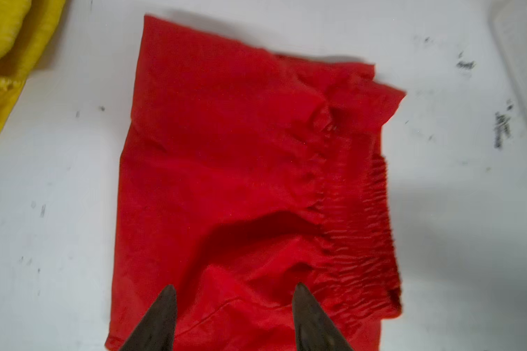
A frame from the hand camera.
can u tell if the red shorts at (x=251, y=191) is left or right of gripper
=> right
How far ahead of the fingertips, in the direction they point, is the red shorts?
=> 13 cm
